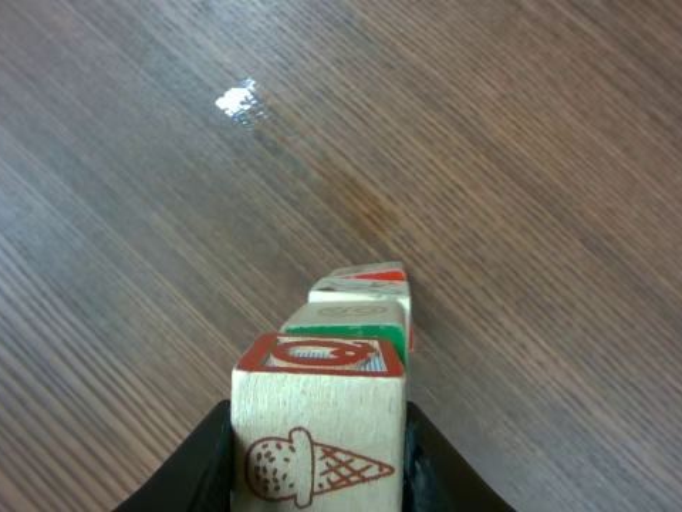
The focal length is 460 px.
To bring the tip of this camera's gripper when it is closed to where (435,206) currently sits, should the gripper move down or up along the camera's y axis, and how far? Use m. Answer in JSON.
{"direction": "up", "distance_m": 0.055}

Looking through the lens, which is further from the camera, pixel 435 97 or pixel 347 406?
pixel 435 97

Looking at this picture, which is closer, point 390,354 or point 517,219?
point 390,354

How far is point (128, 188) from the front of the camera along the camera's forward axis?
20.5 cm

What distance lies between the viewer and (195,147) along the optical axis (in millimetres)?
199

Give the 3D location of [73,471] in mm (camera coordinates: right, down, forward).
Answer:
(-134, 108, 222)

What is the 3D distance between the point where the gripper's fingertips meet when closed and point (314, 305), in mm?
40

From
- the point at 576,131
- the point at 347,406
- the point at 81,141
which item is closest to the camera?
the point at 347,406

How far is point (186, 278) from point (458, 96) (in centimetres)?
13.9

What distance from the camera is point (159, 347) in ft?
0.689

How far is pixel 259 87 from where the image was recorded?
0.636 ft

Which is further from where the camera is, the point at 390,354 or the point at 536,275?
the point at 536,275

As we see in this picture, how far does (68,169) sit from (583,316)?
0.233 meters

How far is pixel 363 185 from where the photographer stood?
19.2 centimetres

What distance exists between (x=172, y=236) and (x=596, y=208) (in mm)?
176

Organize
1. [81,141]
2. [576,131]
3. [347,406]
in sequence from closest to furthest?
[347,406]
[576,131]
[81,141]

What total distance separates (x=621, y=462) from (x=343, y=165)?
0.165 meters

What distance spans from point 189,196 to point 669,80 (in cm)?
19.5

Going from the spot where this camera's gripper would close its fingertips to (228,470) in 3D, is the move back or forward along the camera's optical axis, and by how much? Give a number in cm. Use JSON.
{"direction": "back", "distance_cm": 1.7}

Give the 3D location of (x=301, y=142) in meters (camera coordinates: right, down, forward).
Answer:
(-0.017, -0.048, 0.194)

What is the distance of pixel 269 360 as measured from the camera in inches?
3.32

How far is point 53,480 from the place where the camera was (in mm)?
224

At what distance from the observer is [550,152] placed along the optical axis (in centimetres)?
18.3

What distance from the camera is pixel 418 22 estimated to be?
184 millimetres

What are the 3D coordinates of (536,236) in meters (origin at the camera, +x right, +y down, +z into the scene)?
(0.077, -0.008, 0.186)

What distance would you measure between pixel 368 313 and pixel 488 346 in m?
0.095

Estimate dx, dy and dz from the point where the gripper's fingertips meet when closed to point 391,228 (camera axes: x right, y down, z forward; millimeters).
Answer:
(26, -46, 98)
